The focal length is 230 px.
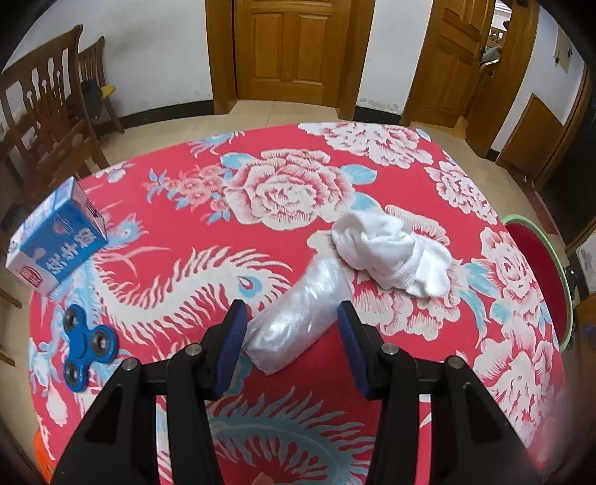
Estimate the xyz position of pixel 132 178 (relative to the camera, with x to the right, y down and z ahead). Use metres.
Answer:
(-0.187, -0.079, 0.206)

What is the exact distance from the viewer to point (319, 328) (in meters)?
0.12

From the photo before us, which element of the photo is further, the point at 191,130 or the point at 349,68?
the point at 191,130

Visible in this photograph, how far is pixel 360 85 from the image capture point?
1184 mm

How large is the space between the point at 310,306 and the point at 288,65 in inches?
69.76

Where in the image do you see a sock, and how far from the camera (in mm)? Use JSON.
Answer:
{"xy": [391, 254], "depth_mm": 119}

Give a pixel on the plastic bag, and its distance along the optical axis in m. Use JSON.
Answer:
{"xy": [298, 321], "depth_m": 0.116}

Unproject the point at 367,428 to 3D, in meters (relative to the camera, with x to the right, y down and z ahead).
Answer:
(0.043, 0.109, 0.100)

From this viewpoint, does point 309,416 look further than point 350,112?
No

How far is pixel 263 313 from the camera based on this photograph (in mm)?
124

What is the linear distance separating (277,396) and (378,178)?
213mm

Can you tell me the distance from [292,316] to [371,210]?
0.405 ft

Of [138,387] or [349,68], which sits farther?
[349,68]

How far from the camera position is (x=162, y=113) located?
1.32 meters

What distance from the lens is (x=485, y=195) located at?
3.720ft

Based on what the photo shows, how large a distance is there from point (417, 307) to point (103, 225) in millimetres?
285

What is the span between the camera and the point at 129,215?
177mm

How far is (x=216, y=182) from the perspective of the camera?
0.666 ft

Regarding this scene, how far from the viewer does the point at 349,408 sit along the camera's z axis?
108mm
